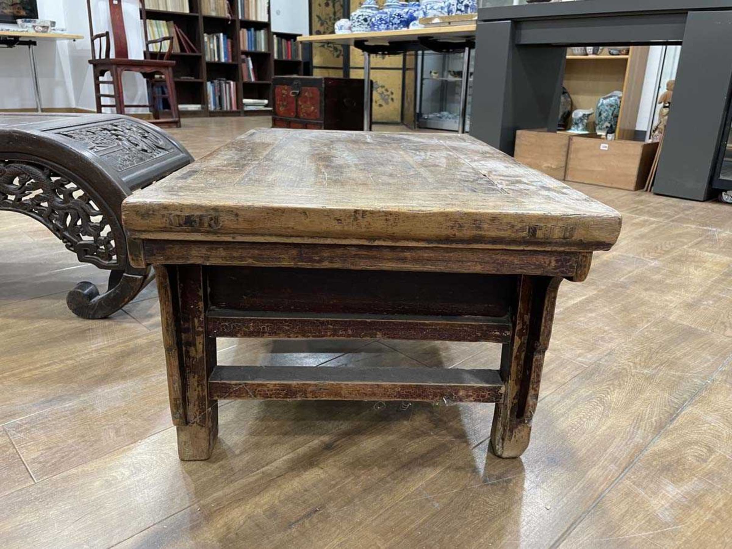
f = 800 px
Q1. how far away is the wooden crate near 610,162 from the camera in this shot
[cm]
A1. 425.0 cm

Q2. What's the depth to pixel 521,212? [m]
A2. 1.924 m

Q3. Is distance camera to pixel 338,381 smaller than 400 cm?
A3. yes

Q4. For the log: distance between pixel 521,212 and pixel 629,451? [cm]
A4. 74.4 cm

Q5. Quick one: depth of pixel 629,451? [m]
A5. 2.148 m

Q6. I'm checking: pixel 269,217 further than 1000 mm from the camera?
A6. yes

